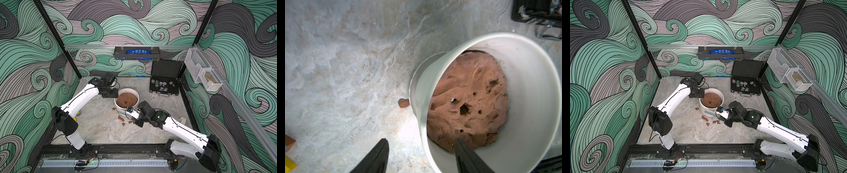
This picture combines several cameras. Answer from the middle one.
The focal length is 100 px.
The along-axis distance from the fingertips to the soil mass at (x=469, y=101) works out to 0.086 metres.
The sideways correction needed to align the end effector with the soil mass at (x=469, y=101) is 0.087 metres to the right.
